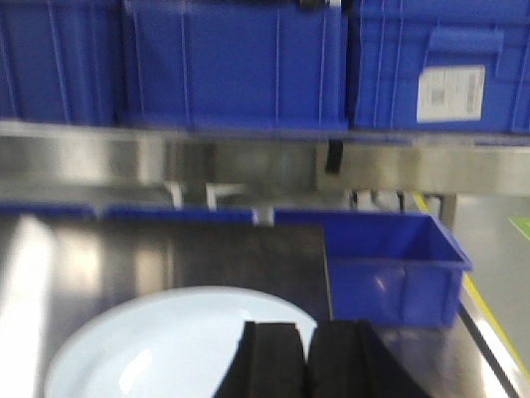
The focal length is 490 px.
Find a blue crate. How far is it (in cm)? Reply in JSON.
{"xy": [211, 64], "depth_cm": 68.5}
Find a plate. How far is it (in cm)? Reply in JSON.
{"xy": [134, 378], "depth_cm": 34.1}
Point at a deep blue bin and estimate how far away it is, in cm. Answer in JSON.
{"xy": [449, 65], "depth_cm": 69.3}
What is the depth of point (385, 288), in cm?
118.7
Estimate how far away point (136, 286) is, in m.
0.472
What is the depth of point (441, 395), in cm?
100.6
